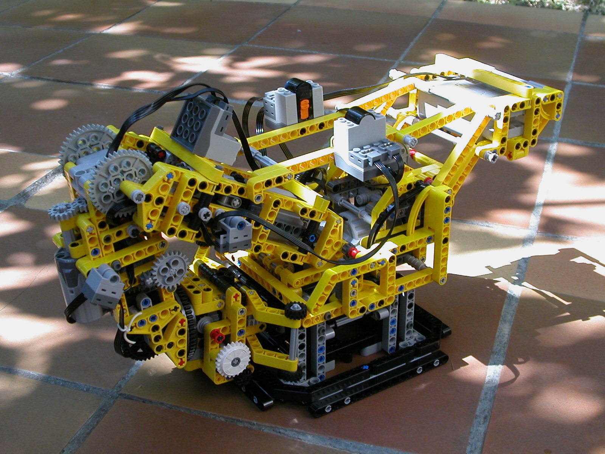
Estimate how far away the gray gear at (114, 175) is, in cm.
56.0
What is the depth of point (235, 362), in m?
0.628
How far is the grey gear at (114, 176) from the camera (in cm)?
56.0
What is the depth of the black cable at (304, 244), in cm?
60.6
